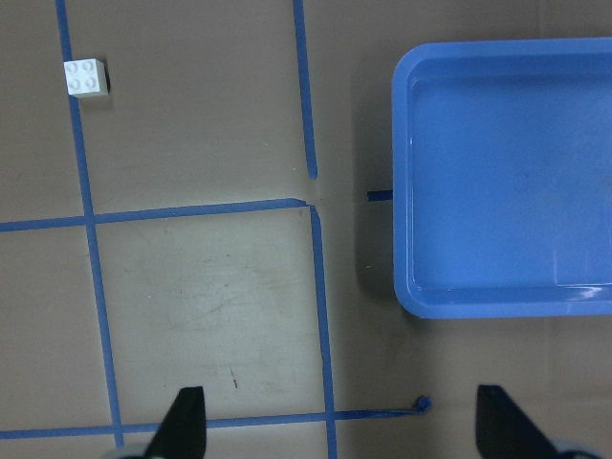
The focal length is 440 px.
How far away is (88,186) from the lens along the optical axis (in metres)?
0.47

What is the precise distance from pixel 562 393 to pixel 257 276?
1.178 ft

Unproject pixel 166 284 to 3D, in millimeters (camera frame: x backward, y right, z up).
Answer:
(-479, -153, -57)

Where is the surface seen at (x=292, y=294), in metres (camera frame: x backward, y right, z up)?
(-0.478, -0.018, -0.068)

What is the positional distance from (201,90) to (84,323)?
0.926 ft

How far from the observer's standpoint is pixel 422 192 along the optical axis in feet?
1.52

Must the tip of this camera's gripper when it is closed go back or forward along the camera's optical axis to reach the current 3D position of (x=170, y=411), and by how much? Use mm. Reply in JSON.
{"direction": "back", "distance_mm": 34}

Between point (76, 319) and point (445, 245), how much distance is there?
0.41 m

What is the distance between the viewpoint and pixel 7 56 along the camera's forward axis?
45.5 centimetres

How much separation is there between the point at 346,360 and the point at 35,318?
34.4 centimetres

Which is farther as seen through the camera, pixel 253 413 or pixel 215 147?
pixel 253 413

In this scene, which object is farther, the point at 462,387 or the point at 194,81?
the point at 462,387

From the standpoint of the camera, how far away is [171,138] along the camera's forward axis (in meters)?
0.46

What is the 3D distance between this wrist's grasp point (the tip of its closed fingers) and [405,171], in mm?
305

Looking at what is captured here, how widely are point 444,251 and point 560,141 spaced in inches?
6.41

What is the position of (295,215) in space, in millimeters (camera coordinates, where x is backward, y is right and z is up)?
(-469, -14, 17)

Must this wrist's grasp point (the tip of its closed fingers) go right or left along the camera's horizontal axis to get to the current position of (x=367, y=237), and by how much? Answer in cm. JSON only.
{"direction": "right", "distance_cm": 5.0}

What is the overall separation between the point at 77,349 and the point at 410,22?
19.51 inches

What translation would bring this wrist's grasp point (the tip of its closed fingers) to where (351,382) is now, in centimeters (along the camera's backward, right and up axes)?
(-32.8, 3.5, -10.9)

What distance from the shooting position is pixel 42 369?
49.2 cm

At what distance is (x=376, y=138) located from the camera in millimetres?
459

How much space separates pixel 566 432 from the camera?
49.2 centimetres

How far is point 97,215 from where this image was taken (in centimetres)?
47.2

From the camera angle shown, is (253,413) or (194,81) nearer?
(194,81)

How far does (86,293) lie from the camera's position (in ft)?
1.58
